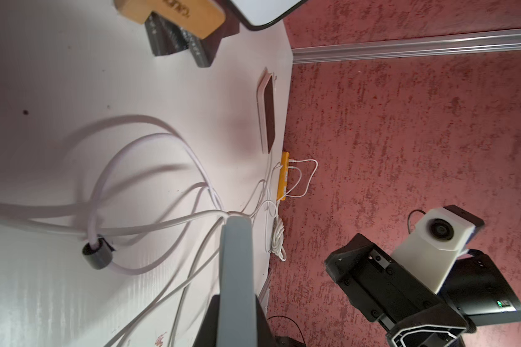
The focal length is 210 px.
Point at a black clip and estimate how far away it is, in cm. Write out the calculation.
Pixel: (96, 255)
Endpoints: (91, 245), (109, 264)
Span in the image = sqrt((109 - 91)^2 + (264 - 245)^2) = 26 px
Actual span: about 1.5 cm
Distance from the camera = focal length * actual span / span in the image = 210 * 1.5 / 26 = 12.1 cm
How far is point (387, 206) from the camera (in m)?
0.66
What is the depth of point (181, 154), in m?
0.21
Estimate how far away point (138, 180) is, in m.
0.16
